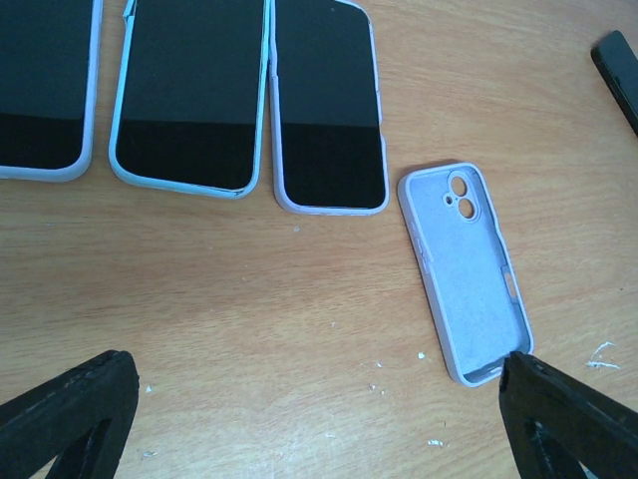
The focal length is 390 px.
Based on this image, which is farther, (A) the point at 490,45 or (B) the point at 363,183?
(A) the point at 490,45

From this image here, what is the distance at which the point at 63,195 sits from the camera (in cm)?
18.6

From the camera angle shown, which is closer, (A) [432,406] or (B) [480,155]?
(A) [432,406]

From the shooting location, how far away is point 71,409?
0.232ft

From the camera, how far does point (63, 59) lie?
0.18 m

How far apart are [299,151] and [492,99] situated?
205mm

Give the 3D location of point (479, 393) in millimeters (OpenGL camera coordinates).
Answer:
(116, -111, -274)

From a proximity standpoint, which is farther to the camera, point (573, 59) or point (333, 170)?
point (573, 59)

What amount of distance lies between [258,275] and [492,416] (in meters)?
0.20

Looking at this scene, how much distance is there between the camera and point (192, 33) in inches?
8.56

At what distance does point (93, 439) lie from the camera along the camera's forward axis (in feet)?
0.27

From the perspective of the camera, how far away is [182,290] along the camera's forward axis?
0.20 meters

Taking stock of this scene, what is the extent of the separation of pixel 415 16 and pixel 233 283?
259 millimetres

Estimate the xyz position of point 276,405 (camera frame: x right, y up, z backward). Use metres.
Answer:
(-0.021, -0.092, -0.212)

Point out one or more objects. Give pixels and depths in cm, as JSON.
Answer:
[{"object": "case", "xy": [466, 272], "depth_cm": 28.2}]

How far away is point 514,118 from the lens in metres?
0.34

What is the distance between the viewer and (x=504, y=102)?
13.50 inches

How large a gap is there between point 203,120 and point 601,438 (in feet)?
0.68
